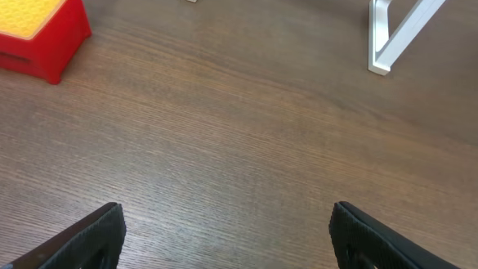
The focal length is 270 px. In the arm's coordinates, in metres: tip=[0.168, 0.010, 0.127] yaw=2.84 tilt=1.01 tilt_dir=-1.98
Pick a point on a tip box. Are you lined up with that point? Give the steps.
Tip box: at (16, 15)
Going straight down, the gripper lands at: (195, 247)
Offset right in the picture ≈ -0.177 m
Offset up in the picture ≈ 0.175 m
Picture right, in the arm's axes = (cos(yaw), sin(yaw)) = (cos(2.84), sin(2.84)) = (-0.955, 0.297)
Picture up, in the arm's axes = (-sin(yaw), cos(yaw)) = (-0.297, -0.955)
Move = offset right × picture right + offset up × picture up = -0.177 × (-0.955, 0.297) + 0.175 × (-0.297, -0.955) = (0.117, -0.220) m
Target = tip + move = (0.168, 0.010) + (0.117, -0.220) = (0.285, -0.210) m
Length of the move = √(0.117² + (-0.220)²) = 0.249 m
Lined up (within 0.02 m)? 0.249 ≥ 0.02, so no
